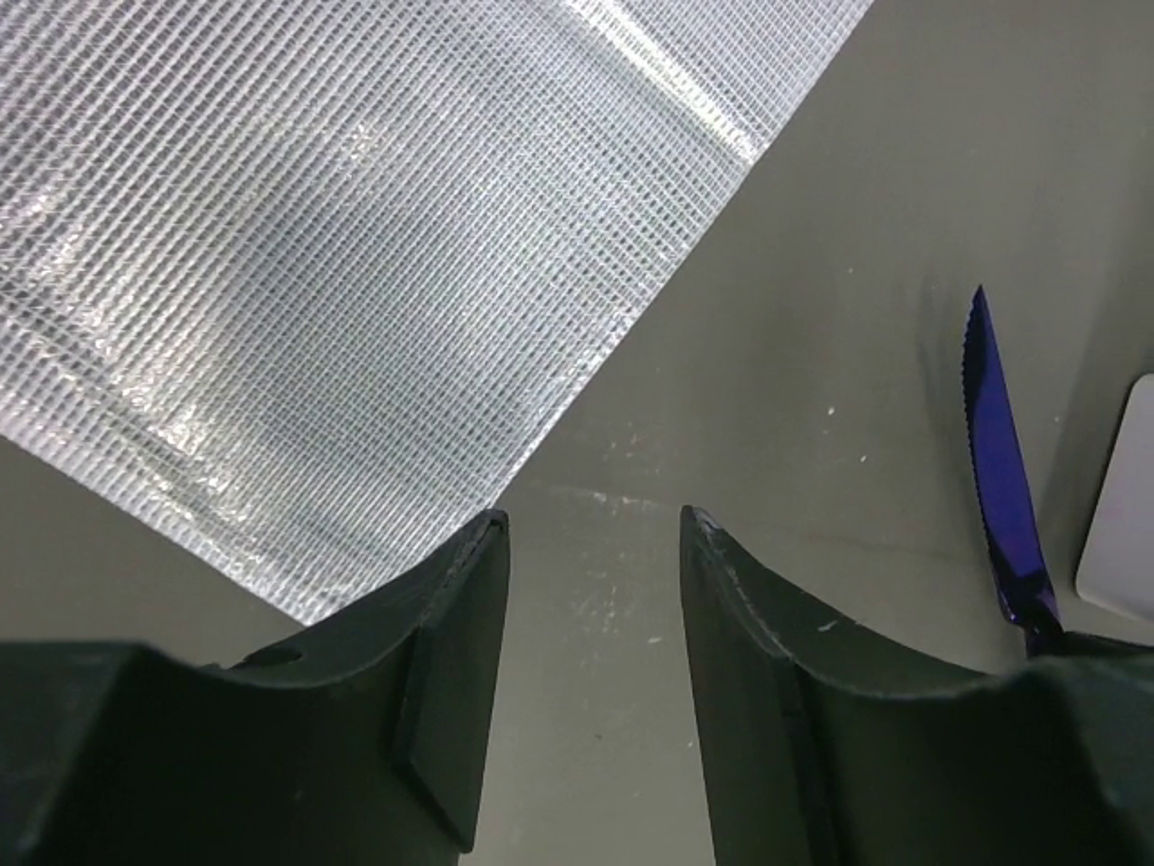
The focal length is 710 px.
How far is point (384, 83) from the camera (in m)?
0.17
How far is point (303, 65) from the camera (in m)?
0.17
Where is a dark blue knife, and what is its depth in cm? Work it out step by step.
Pixel: (1028, 599)
Endpoints: (975, 480), (1023, 469)
Size in the image = √((1023 - 975)² + (480 - 469)²) = 49 px
Actual size ≈ 1.8 cm
Depth = focal length · actual size / size in the image = 710 · 1.8 / 49 = 26.1 cm
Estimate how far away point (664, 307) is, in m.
0.21
